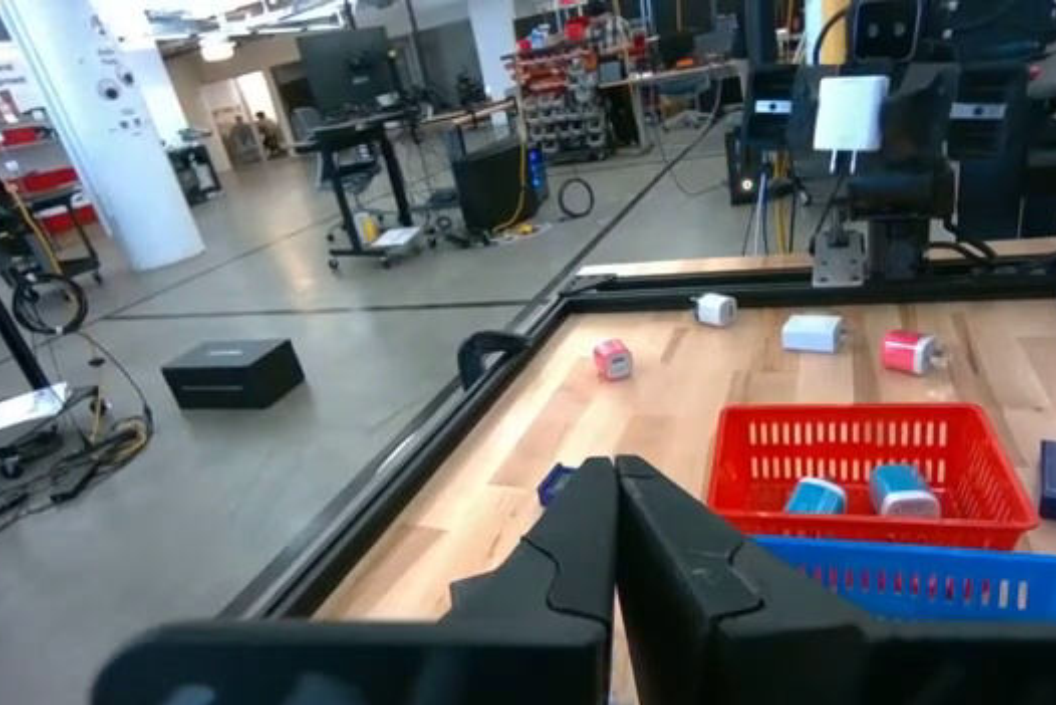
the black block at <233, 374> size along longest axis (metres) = 0.62
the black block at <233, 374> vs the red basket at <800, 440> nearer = red basket
